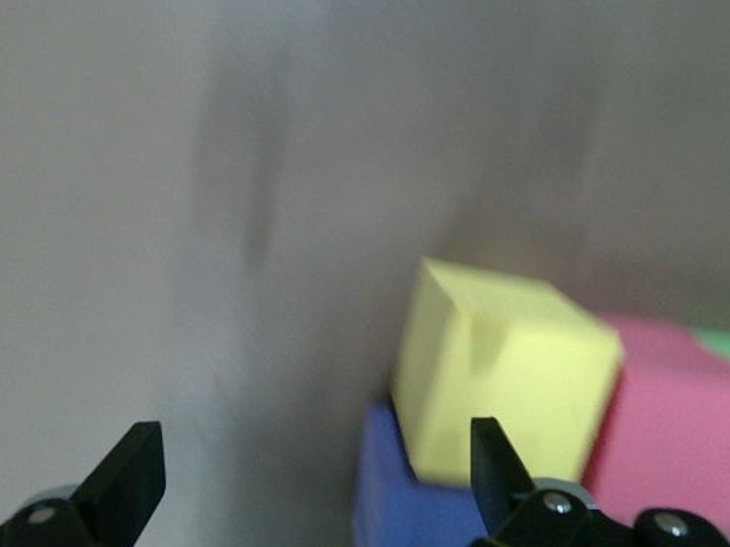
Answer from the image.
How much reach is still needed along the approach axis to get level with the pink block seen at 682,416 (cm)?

1.7 centimetres

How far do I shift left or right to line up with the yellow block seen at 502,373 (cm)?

right: 6.0 centimetres

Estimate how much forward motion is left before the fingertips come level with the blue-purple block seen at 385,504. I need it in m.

0.006 metres

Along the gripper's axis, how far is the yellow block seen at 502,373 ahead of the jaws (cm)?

0.9 centimetres

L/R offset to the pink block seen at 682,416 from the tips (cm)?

right: 12.7 centimetres

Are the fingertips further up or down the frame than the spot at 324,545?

up

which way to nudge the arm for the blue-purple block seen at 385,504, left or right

right

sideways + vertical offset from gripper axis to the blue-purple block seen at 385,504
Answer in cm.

right: 2.1 centimetres, then down: 3.1 centimetres

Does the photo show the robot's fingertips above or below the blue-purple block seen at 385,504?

above

